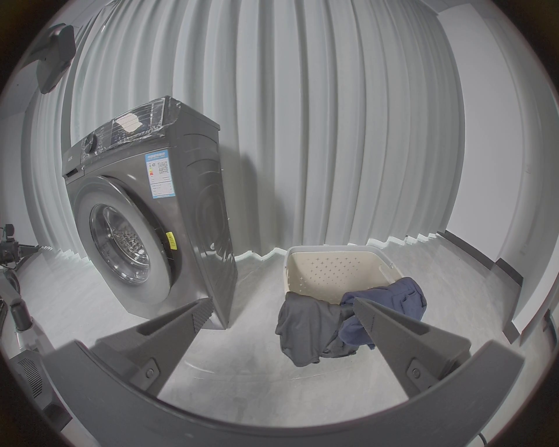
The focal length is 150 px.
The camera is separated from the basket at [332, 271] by 24in.
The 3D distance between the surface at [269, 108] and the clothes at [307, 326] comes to 39in.
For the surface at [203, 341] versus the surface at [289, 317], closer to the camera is the surface at [289, 317].
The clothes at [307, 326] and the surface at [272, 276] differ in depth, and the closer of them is the clothes at [307, 326].
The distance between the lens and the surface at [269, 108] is 29in.
